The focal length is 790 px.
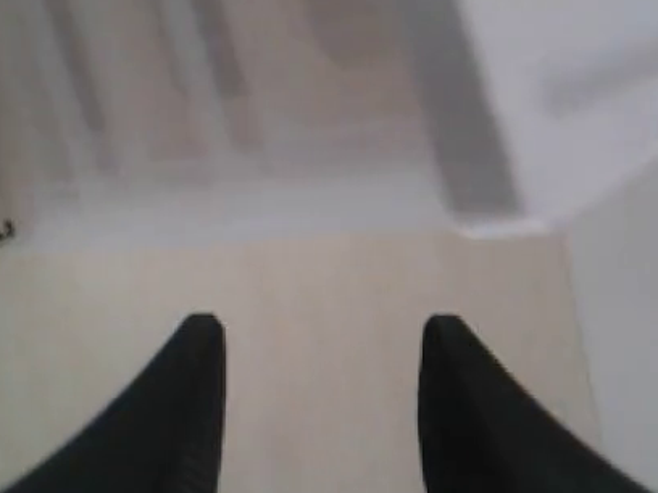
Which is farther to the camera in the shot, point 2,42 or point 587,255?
point 587,255

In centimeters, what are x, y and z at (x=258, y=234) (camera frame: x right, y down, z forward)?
(-3.7, -0.6, 41.8)

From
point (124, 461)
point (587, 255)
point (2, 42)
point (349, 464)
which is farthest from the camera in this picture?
point (587, 255)

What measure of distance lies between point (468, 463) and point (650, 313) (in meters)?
0.579

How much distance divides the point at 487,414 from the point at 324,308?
36.2cm

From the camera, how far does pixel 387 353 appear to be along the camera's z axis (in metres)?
0.490

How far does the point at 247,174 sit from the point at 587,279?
0.353 meters

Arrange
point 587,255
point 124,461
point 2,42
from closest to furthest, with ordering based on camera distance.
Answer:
point 124,461
point 2,42
point 587,255

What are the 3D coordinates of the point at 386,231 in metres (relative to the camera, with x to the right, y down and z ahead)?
(0.036, -0.010, 0.495)

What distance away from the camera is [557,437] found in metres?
0.087

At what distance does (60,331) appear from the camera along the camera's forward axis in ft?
1.104

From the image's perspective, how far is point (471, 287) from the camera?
563 mm

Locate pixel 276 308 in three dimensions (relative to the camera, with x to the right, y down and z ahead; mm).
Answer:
(-28, 32, 425)

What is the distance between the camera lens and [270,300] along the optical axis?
0.421 metres

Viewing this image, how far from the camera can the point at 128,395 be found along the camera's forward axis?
0.094 meters

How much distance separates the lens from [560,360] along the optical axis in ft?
2.130

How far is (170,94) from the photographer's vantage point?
0.382 m

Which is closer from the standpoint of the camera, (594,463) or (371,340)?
(594,463)

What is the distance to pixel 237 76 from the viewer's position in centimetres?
40.7

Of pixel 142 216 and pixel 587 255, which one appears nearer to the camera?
pixel 142 216

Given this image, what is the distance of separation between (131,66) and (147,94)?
0.048ft

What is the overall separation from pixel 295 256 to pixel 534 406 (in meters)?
0.349

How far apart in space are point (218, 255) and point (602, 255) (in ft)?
1.194
